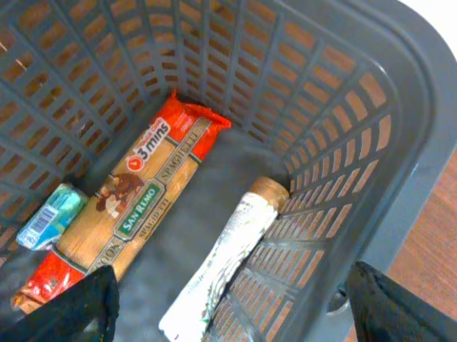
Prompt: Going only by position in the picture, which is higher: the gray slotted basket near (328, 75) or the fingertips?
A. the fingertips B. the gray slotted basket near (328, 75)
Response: B

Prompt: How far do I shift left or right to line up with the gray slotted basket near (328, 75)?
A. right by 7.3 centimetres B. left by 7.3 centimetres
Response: A

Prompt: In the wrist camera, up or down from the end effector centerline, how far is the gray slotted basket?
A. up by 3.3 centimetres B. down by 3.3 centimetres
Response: A

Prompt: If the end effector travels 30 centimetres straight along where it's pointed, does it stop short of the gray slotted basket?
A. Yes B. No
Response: B

